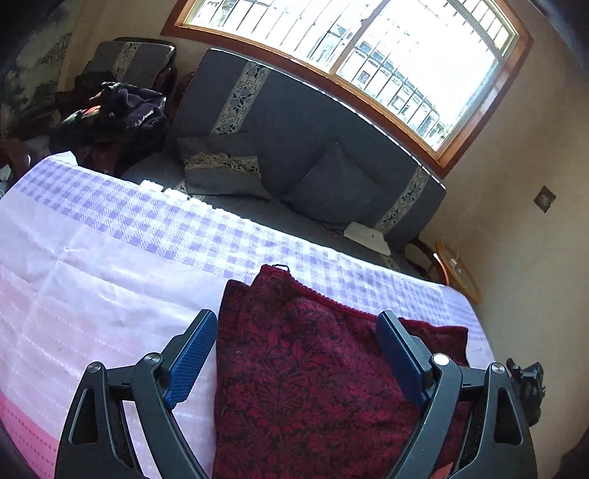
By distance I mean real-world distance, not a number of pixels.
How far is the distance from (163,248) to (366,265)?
1.190ft

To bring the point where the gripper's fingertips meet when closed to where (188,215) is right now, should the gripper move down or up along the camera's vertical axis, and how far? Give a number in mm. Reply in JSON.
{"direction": "up", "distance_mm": 85}

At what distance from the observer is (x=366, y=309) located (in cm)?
35.3

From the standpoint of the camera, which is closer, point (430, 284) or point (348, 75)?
point (430, 284)

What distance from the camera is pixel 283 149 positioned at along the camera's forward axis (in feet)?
3.211

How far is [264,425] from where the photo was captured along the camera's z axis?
0.414 feet

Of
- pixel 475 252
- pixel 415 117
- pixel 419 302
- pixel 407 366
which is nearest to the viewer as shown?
pixel 407 366

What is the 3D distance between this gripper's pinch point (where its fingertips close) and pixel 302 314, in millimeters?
86

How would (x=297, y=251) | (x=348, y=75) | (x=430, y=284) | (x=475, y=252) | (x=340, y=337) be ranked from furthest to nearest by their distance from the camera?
(x=475, y=252)
(x=348, y=75)
(x=430, y=284)
(x=297, y=251)
(x=340, y=337)

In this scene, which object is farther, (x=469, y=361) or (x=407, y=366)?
(x=469, y=361)

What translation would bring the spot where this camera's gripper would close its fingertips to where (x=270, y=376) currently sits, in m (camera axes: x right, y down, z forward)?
(-0.020, 0.064, 0.027)

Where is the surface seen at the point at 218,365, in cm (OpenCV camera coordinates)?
(-6.4, 9.5, 16.4)

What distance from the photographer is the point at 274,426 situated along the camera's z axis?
129mm

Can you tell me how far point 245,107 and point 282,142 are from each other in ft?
0.793

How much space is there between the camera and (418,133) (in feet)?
4.220

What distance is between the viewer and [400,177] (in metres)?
1.111

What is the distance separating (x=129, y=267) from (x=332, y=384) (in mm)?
242

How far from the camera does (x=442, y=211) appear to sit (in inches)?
57.95

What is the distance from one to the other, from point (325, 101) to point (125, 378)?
1.105 metres

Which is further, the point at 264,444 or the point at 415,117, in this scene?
the point at 415,117

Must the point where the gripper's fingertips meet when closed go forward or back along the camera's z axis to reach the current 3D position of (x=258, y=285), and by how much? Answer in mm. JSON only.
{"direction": "forward", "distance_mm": 76}

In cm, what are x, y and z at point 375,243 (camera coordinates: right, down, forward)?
(45.5, -4.2, 124.1)

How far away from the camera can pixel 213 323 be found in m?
0.109

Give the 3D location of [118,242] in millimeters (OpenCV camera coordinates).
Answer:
(-213, -10, 213)

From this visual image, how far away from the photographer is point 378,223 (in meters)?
1.290

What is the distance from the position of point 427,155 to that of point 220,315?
153.4 centimetres

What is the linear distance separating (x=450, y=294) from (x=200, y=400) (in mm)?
739
